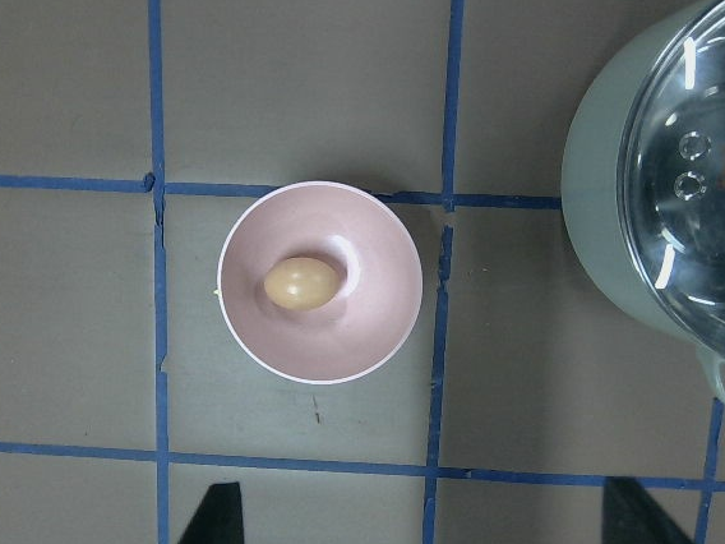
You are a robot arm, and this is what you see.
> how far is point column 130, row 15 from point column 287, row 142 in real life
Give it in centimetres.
Roughly 15.8 centimetres.
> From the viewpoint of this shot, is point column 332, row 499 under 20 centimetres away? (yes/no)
no
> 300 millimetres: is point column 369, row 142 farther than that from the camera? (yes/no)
yes
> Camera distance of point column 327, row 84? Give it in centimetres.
Around 47.3 centimetres.
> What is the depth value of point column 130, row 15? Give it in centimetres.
About 47.5 centimetres from the camera.
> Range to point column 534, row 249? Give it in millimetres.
I'd estimate 482 millimetres.
